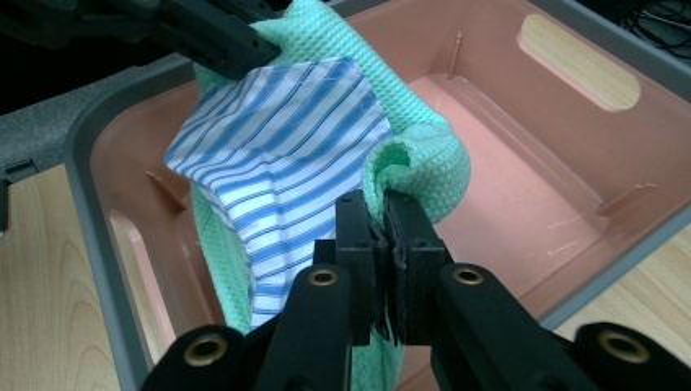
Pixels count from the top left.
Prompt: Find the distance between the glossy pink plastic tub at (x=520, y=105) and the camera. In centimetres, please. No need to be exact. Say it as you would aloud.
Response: Twenty-five centimetres

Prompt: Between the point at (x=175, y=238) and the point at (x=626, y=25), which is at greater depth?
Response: The point at (x=626, y=25)

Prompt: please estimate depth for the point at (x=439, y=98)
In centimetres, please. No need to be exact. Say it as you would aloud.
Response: Twenty-eight centimetres

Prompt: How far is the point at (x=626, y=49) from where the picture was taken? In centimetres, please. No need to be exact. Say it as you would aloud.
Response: Eighteen centimetres

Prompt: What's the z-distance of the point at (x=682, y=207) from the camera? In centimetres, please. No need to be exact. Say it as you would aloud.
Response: Fourteen centimetres

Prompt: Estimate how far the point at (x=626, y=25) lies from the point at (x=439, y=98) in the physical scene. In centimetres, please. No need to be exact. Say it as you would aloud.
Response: One hundred fifty-eight centimetres

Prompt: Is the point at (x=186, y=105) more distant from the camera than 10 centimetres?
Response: Yes

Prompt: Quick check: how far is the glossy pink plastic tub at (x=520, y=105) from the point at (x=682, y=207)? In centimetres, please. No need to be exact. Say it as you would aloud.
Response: Fourteen centimetres

